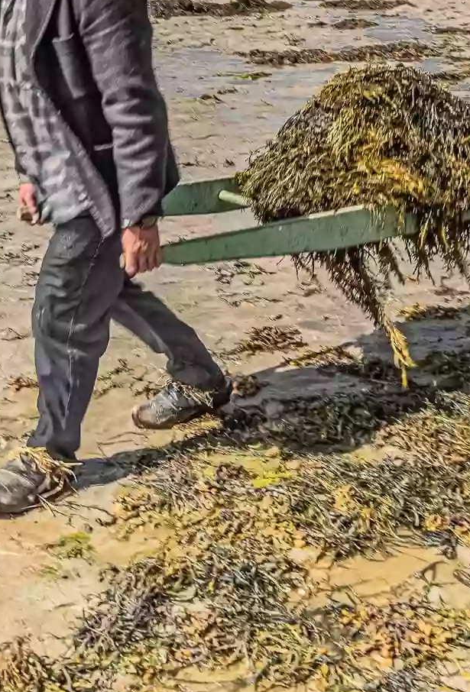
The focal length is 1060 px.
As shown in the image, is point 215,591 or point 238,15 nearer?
point 215,591

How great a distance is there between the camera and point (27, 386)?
476 centimetres

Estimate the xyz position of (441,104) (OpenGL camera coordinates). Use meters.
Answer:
(0.83, 0.97, -4.16)

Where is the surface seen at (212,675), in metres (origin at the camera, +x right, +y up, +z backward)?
(-0.06, -0.91, -3.14)

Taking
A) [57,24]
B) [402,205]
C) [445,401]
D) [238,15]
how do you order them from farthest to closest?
1. [238,15]
2. [445,401]
3. [402,205]
4. [57,24]

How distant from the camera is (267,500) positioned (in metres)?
3.85

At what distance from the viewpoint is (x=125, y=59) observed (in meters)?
3.13

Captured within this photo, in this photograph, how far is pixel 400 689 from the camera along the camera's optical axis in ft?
9.93

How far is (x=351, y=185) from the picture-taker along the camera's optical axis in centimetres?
384

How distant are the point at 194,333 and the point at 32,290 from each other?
1976 millimetres

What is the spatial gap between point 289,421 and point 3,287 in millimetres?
2199

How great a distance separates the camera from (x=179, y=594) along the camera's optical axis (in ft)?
11.3

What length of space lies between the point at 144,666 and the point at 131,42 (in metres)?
1.80

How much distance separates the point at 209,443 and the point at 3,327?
1.63 metres

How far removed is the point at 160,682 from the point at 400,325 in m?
2.67

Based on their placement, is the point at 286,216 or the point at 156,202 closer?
the point at 156,202

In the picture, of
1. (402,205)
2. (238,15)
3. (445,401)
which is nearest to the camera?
(402,205)

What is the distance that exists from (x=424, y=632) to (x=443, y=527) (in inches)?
22.2

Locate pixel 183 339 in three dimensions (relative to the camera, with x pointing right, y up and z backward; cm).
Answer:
(-19, 3, -408)

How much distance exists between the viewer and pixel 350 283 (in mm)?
3969

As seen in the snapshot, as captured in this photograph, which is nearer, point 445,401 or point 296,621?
point 296,621

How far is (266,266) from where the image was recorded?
20.2ft

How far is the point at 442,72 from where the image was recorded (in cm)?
1114
